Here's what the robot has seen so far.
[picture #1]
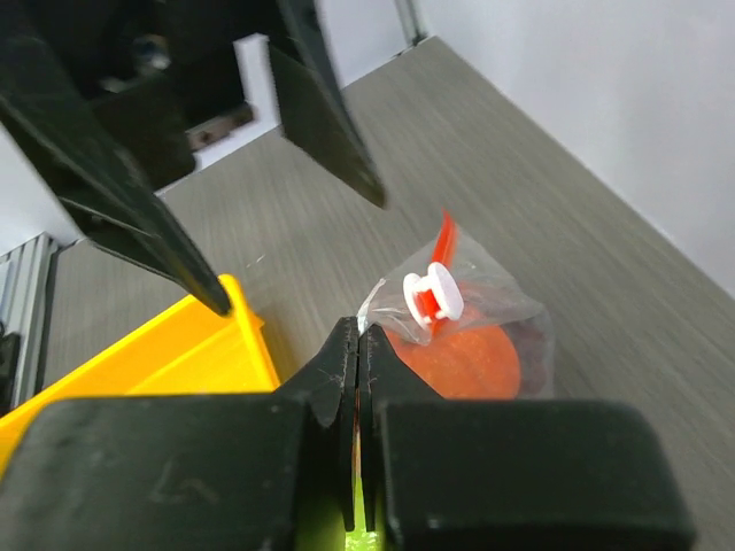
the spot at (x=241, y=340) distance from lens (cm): 50.5
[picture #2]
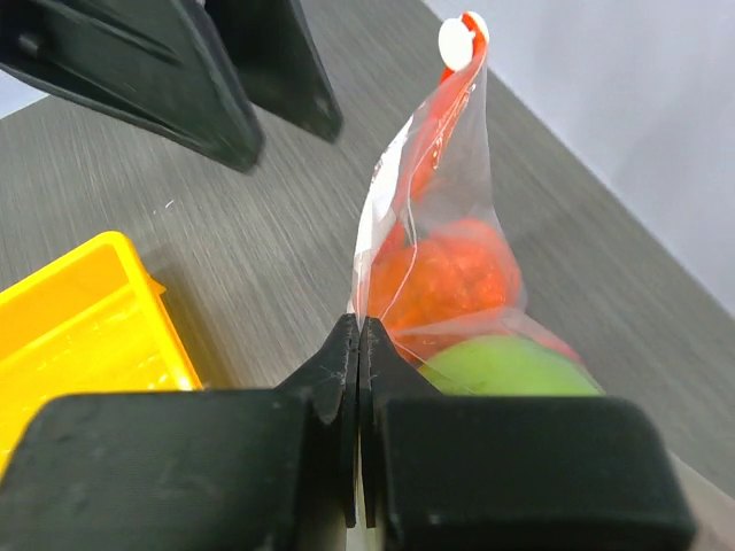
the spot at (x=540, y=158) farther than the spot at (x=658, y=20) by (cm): 13.8
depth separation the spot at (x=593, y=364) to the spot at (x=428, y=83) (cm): 13.3
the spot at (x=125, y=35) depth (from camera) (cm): 12.6
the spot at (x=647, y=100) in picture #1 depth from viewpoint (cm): 33.7
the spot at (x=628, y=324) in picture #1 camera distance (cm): 36.9
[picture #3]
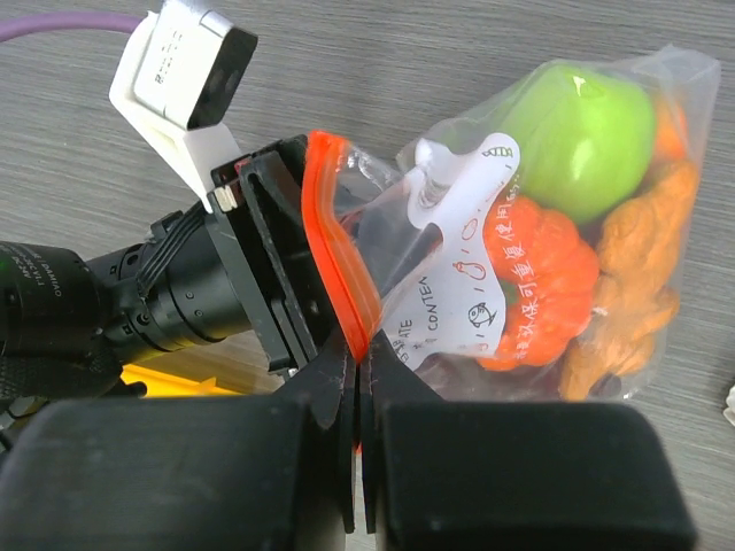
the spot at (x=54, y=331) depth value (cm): 17.8
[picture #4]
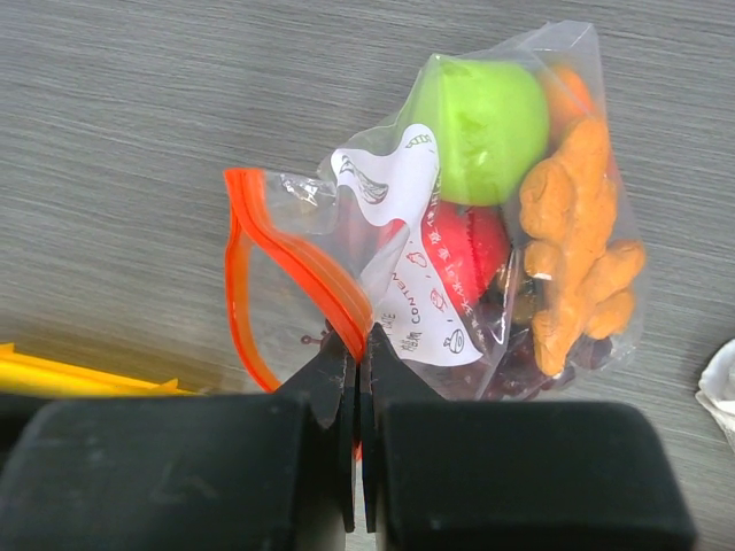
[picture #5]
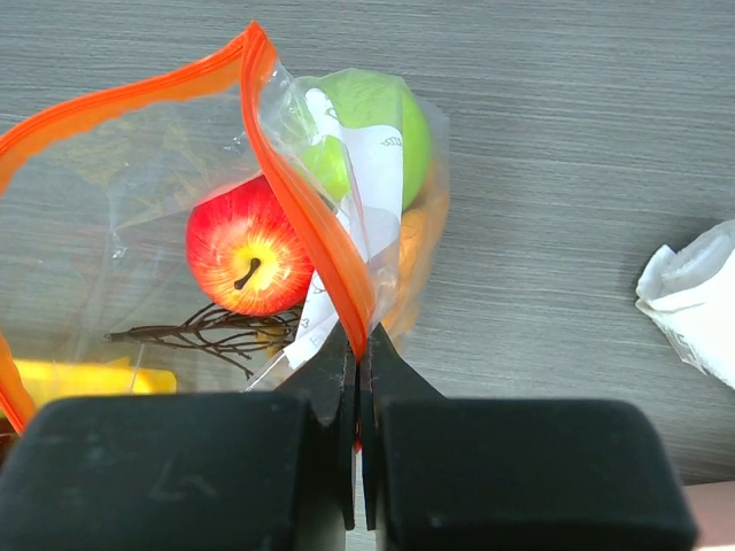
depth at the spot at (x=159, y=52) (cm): 35.3
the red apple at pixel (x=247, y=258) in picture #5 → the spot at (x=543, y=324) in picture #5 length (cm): 22.2
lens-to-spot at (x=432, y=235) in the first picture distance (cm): 48.8
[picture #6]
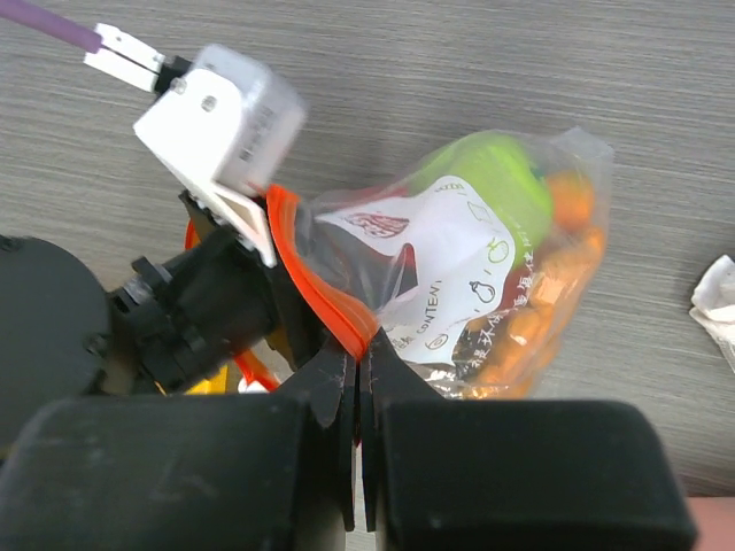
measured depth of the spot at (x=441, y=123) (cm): 34.3
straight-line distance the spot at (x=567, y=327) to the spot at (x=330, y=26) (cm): 29.6
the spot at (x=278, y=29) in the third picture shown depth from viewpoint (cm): 37.8
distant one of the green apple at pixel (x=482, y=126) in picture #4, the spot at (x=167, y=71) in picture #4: spot at (x=167, y=71) in picture #4
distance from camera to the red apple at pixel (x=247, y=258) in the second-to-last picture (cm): 23.4
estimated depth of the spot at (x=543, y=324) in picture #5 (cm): 33.4
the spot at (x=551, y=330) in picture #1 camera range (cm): 38.4
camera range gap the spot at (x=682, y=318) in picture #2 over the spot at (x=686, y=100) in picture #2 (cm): 5.4
